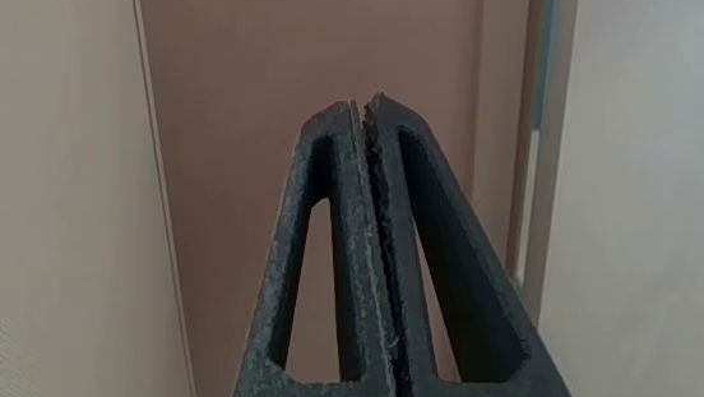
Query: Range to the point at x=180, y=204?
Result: About 63.3 cm.
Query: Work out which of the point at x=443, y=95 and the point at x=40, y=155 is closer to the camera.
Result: The point at x=40, y=155.
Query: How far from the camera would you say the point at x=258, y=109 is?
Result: About 60.2 cm.
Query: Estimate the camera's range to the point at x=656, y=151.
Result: About 60.8 cm.
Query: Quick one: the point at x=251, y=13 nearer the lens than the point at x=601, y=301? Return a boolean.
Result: True
